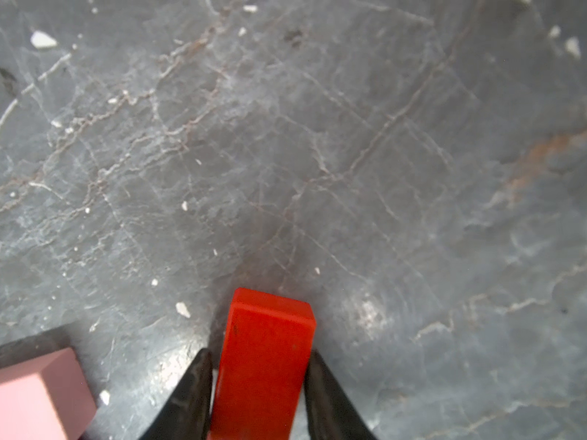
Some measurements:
The distance between the camera and point column 473, row 49 comes out to 0.090 m.
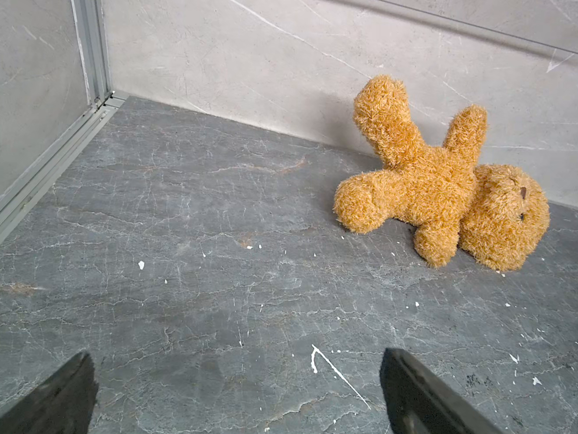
The distance between the camera and point column 355, row 249 comes out to 0.415 m.
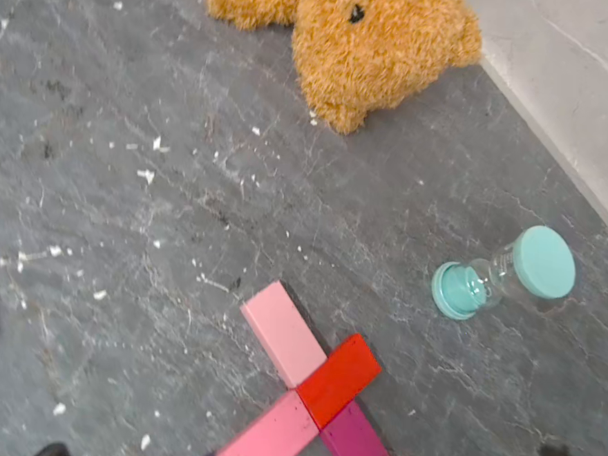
The distance between the camera and point column 488, row 23 comes out to 0.484 m.
